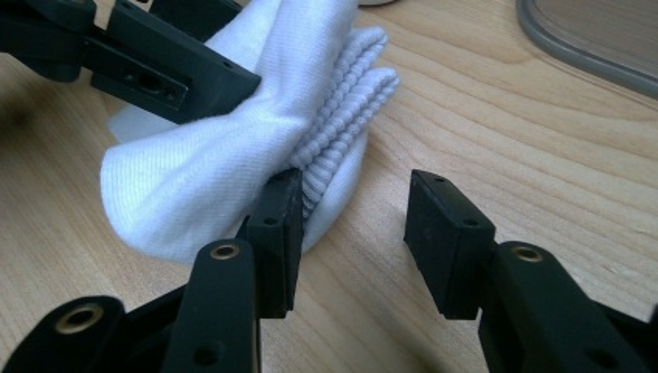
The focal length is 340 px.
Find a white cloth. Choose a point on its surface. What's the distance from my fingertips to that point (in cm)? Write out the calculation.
Where the fingertips would meet: at (355, 206), depth ~ 11.2 cm
White cloth: at (185, 174), depth ~ 8.6 cm
Forward = object depth - fingertip depth = 8.6 - 11.2 = -2.6 cm
Right of the fingertips ~ -4.5 cm
Down from the fingertips ~ -0.9 cm
Straight-line distance = sqrt(forward**2 + right**2 + down**2) = sqrt((-2.6)**2 + (-4.5)**2 + (-0.9)**2) = 5.3 cm
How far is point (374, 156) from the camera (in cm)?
12.7
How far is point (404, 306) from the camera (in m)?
0.10
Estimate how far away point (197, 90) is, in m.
0.10
